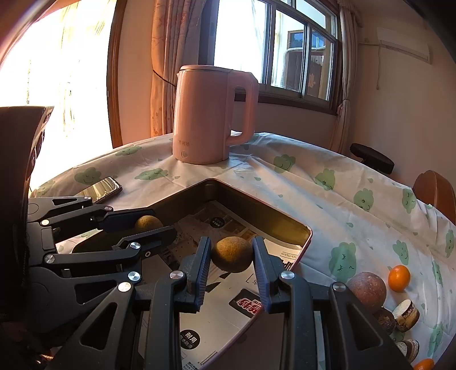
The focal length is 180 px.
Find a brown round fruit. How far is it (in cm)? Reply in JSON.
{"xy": [231, 255], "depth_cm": 10.4}
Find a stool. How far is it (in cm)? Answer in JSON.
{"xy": [374, 159], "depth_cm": 134.5}
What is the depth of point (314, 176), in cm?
32.8
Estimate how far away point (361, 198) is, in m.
0.27
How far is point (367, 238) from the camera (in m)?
0.21
